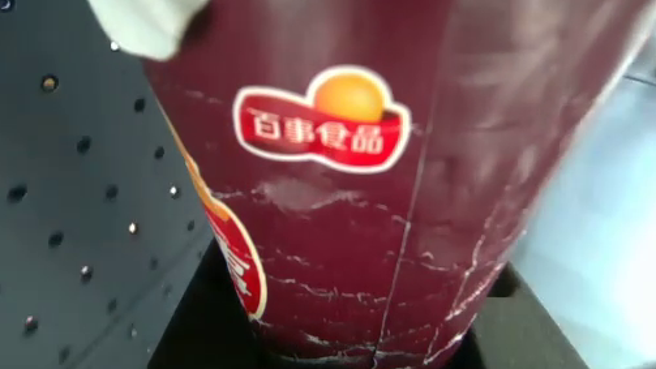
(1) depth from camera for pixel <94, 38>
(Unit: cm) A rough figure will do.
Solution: 11 cm
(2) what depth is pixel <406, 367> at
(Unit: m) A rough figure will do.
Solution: 0.07 m
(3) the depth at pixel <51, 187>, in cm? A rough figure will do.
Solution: 12 cm
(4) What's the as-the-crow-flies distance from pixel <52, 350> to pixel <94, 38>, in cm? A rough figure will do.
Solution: 11 cm
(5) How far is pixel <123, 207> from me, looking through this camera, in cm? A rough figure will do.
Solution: 15 cm
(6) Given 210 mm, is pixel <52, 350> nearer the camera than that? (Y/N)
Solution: Y
